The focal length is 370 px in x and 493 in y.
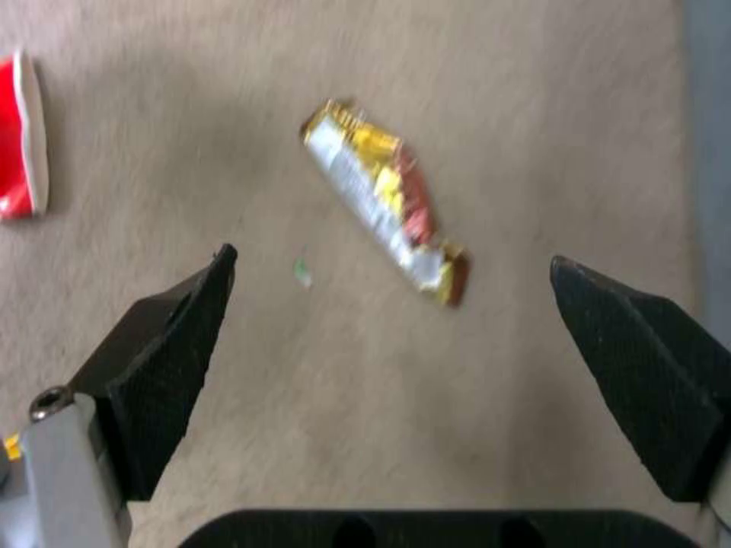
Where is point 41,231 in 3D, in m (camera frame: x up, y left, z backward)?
(0.031, 0.290, -0.327)

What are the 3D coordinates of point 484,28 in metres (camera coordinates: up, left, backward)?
(0.188, -0.120, -0.370)

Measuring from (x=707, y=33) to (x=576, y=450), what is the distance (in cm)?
31.2

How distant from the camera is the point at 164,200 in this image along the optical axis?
33.1cm

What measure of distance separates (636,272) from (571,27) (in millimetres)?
198

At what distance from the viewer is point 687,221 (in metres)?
0.31

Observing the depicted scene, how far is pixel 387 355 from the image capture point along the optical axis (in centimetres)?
29.0

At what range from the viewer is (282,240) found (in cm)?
31.7

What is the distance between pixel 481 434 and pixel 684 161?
0.26 metres

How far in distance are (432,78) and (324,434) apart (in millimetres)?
264

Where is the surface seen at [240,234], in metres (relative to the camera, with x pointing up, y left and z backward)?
(0.027, 0.108, -0.319)

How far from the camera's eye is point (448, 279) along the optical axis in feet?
0.98

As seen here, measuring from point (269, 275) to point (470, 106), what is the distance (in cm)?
21.9

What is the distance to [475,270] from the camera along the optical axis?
306 millimetres

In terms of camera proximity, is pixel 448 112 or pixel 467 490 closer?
pixel 467 490

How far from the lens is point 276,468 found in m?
0.27

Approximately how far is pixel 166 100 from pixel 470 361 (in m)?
0.34

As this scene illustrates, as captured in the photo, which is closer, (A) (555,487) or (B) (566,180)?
(A) (555,487)

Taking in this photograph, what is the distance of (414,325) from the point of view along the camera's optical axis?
0.969ft

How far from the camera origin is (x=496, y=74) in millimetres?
355

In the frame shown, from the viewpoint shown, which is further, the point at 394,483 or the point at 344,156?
the point at 344,156
